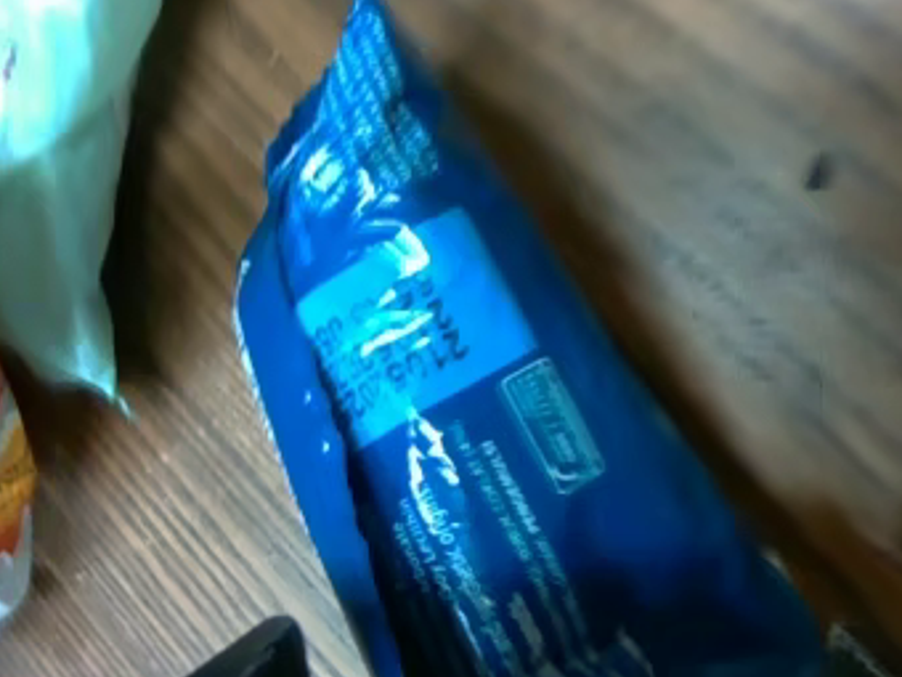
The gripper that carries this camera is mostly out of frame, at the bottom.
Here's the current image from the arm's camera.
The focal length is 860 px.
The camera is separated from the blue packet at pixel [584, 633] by 9 cm.
